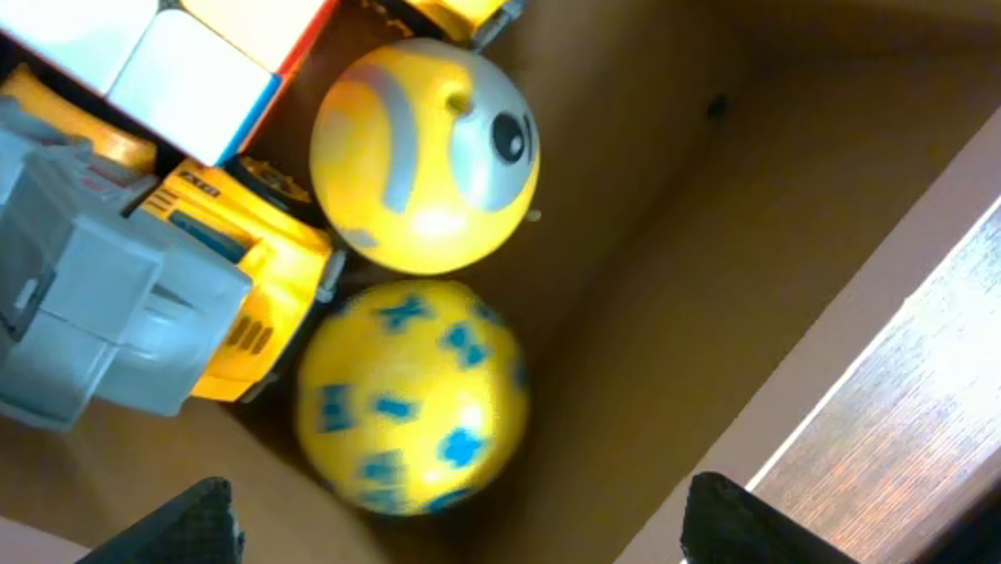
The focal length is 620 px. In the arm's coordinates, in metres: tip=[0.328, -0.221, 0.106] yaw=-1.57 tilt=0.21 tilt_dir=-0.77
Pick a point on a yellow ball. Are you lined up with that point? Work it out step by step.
Yellow ball: pixel (413, 387)
Going straight down, the gripper lands at: (427, 354)
Error right in the image ≈ -0.004 m
Error up in the image ≈ -0.007 m
Image right, in the arm's axes = (cos(yaw), sin(yaw)) = (cos(-1.57), sin(-1.57)) = (0.001, -1.000)
Image up, in the arm's axes = (-sin(yaw), cos(yaw)) = (1.000, 0.001)
Move = error right · image right + error up · image up = -0.004 · (0.001, -1.000) + (-0.007) · (1.000, 0.001) = (-0.007, 0.004) m
Goal = tip + move = (0.328, -0.221) + (-0.007, 0.004) = (0.321, -0.217) m
Distance to move = √((-0.007)² + 0.004²) = 0.008 m
Lined up (within 0.02 m)? 0.008 < 0.02, so yes
